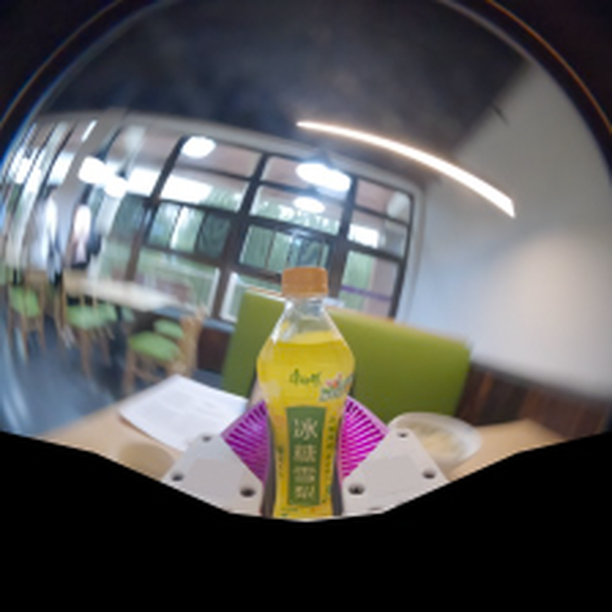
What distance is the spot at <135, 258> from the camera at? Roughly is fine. 9 feet
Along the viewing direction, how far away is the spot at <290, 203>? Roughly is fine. 10 feet
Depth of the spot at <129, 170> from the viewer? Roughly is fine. 8 feet
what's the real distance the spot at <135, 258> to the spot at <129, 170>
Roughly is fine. 5 feet
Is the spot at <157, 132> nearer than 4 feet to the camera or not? no
